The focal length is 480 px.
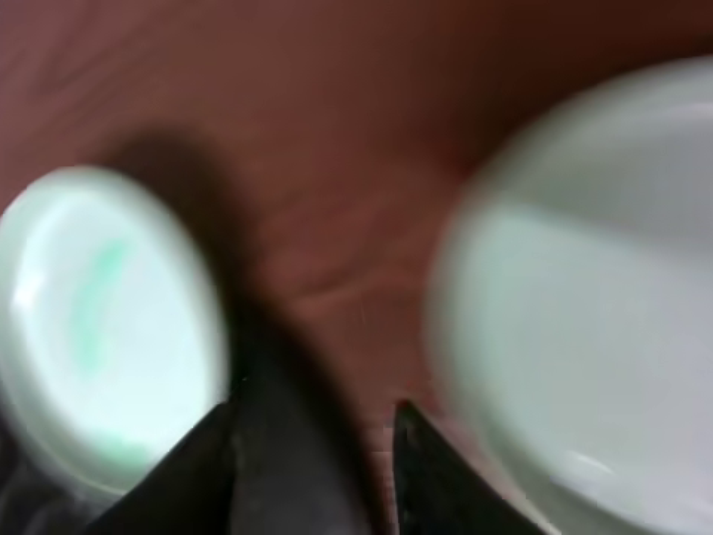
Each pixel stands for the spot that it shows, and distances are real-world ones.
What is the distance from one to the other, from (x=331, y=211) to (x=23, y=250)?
0.19 metres

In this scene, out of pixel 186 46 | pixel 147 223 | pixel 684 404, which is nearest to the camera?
pixel 684 404

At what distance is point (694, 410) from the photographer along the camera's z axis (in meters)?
0.20

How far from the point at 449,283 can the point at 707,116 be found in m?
0.12

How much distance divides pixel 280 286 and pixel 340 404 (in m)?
0.07

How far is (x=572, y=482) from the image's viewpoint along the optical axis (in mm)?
207

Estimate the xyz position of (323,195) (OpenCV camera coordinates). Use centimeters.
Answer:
(-1.8, -3.8, 25.4)

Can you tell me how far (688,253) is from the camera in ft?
0.65

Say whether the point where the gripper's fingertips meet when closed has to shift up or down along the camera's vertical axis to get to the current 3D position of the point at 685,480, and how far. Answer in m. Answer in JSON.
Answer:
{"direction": "down", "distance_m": 0.046}

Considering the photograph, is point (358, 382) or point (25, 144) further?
point (25, 144)

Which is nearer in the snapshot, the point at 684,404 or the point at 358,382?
the point at 684,404

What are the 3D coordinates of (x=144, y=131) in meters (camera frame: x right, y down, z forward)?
(-0.137, -0.088, 0.299)

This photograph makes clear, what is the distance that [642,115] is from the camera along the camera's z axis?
0.20 meters

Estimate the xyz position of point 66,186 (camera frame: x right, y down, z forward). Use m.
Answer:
(-0.160, -0.045, 0.250)

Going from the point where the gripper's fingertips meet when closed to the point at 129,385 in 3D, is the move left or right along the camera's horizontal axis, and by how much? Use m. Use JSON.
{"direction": "left", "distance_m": 0.125}

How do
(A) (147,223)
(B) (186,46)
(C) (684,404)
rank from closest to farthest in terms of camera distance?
(C) (684,404)
(A) (147,223)
(B) (186,46)

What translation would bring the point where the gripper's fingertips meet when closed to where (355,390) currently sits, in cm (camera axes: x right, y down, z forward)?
(0.9, 2.6, 14.6)

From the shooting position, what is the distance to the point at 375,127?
246mm

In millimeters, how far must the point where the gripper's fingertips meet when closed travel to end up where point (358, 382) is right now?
148

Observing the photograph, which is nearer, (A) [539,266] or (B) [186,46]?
(A) [539,266]

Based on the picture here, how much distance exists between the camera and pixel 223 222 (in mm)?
274

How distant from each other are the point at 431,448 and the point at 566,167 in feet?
0.57

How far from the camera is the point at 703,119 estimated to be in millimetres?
195

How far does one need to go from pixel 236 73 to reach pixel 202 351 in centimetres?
16.2

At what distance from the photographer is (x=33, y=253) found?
0.27 meters

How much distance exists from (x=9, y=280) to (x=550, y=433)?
1.017 ft

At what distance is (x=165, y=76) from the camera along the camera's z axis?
29.6cm
